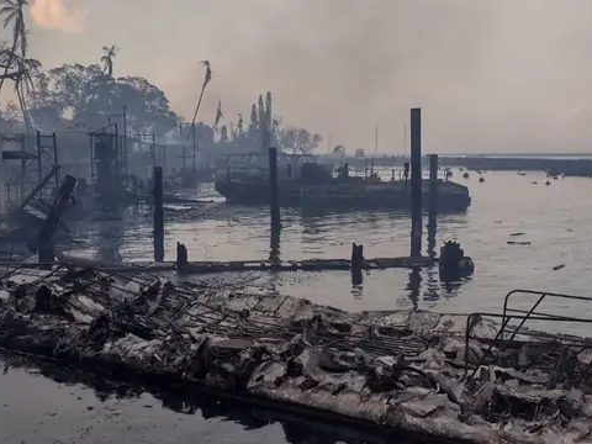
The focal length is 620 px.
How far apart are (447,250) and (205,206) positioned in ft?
92.9

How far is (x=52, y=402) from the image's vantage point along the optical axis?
11.4 metres

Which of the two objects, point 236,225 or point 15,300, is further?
point 236,225

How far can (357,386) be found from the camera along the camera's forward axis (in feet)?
35.4

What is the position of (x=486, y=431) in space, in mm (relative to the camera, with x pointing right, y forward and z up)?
(2816, 9360, -3095)

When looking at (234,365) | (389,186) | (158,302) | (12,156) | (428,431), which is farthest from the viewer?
(389,186)

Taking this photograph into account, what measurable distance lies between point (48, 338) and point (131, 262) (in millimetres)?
12198

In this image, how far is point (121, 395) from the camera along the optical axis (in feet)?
39.4

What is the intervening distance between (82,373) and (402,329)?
6885mm

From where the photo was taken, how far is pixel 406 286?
23.1 meters

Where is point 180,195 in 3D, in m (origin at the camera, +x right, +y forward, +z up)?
(-10.97, 58.91, 2.52)

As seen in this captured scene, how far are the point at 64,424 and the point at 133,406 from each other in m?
1.38

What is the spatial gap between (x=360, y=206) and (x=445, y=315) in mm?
37958

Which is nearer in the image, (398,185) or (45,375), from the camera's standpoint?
(45,375)

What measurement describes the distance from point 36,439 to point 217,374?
3.41 m

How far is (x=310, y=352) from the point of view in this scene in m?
11.6

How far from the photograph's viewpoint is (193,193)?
2487 inches

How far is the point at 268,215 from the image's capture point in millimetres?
46704

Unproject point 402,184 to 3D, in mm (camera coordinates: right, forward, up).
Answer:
(9110, 53801, 3218)

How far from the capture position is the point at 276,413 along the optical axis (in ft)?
36.6

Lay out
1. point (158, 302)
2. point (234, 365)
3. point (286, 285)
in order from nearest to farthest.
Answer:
1. point (234, 365)
2. point (158, 302)
3. point (286, 285)

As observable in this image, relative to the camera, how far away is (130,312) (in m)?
14.5

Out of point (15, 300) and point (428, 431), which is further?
point (15, 300)
